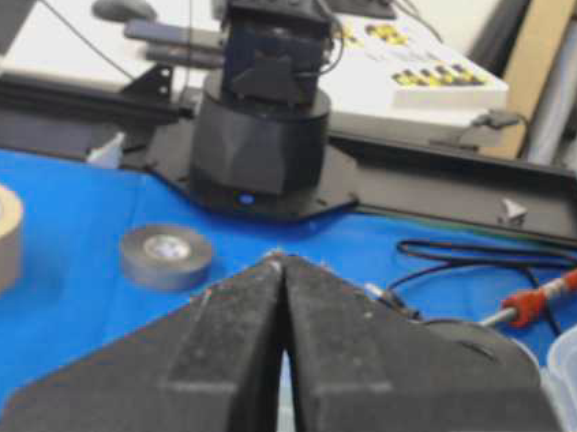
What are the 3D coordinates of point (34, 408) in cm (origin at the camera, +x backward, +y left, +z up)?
(-8.7, 2.5, -1.9)

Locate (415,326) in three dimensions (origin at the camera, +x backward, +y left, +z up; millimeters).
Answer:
(-117, -17, -15)

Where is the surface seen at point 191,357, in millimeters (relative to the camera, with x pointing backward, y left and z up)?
(-104, 11, -17)

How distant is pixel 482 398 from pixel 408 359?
15mm

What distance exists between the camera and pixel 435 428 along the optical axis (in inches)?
3.32

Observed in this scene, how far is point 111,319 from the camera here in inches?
25.48

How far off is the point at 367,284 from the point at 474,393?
627 mm

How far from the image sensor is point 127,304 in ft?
2.181

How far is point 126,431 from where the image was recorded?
0.280 ft

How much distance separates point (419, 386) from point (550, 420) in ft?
0.048

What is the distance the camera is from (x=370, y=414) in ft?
0.283

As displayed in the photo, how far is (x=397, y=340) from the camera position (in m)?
0.110

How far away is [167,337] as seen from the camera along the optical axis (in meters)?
0.111

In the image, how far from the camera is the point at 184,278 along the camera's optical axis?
68.5 cm

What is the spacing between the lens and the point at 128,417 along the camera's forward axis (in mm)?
88
